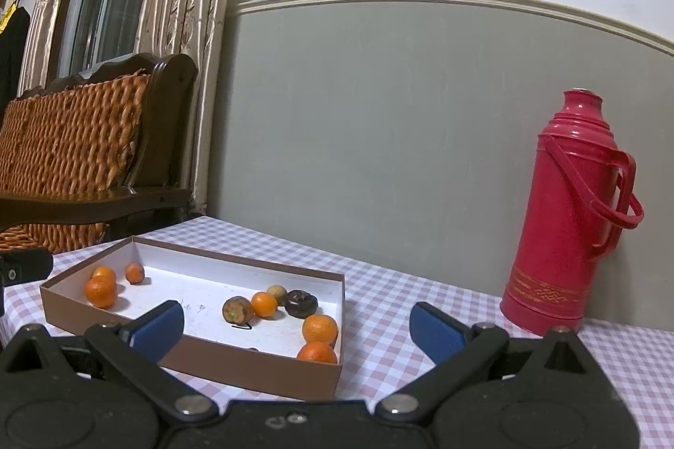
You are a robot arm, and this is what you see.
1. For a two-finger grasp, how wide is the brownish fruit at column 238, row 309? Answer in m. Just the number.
0.039
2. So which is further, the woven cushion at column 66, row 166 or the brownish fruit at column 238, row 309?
woven cushion
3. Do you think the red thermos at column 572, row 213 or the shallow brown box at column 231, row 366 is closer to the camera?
shallow brown box
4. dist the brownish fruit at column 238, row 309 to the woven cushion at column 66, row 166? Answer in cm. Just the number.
82.1
